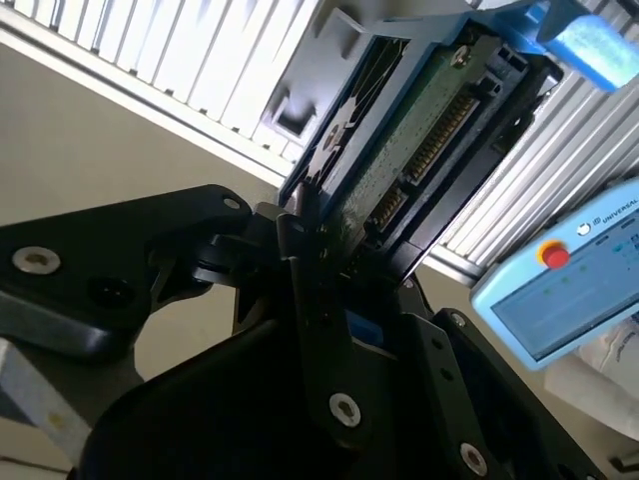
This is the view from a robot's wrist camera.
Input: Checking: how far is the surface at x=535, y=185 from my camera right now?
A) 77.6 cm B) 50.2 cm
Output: B
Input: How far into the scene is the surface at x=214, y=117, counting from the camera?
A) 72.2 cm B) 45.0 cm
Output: B
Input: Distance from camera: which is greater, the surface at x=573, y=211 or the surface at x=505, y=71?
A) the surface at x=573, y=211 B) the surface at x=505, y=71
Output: A
